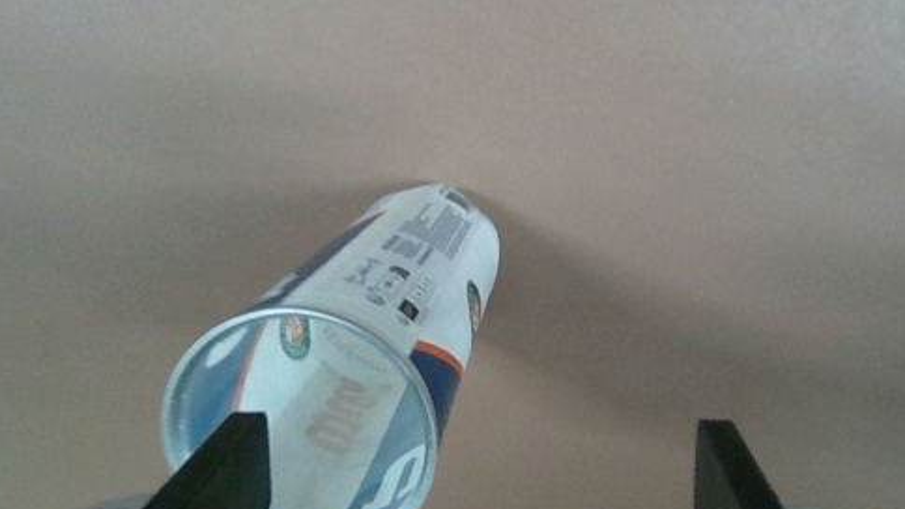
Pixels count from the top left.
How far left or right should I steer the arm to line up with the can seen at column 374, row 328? Maybe 1.3 in left.
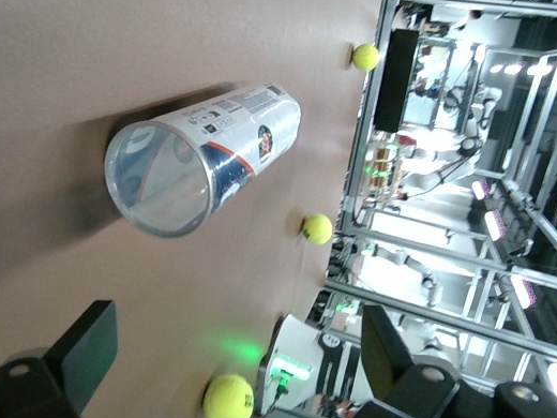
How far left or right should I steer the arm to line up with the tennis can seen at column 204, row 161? Maybe 1.1 in left.
